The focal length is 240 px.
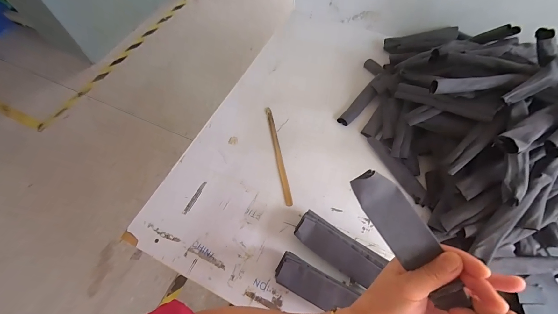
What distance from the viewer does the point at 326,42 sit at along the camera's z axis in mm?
847

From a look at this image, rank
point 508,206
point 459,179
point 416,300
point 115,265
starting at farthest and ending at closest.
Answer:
point 115,265 > point 459,179 > point 508,206 > point 416,300

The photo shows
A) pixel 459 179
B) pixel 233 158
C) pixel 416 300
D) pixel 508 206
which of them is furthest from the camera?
pixel 233 158

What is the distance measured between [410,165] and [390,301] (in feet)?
1.246

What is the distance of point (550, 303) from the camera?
0.419 meters

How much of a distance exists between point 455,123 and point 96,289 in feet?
5.065

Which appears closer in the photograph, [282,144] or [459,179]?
[459,179]

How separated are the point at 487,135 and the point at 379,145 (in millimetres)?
198

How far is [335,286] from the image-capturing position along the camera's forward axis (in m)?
0.407

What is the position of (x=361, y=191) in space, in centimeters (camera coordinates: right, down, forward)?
(8.8, 3.6, 26.1)

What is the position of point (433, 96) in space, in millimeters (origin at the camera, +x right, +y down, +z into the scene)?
(330, -129, 523)

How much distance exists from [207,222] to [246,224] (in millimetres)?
80

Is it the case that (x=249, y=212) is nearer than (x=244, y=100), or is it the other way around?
(x=249, y=212)

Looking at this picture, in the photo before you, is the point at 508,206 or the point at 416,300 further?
the point at 508,206

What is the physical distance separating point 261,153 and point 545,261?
1.869 feet

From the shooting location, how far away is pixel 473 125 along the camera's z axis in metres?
0.476

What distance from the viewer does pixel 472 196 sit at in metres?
0.454

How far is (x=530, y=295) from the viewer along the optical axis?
0.424m

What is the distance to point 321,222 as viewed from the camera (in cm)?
46.9

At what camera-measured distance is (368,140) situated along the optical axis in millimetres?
598

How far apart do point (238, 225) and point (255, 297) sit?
5.35 inches

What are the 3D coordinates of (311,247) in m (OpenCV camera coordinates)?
(0.060, 0.170, 0.460)

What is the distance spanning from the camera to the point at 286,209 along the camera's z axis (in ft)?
1.716
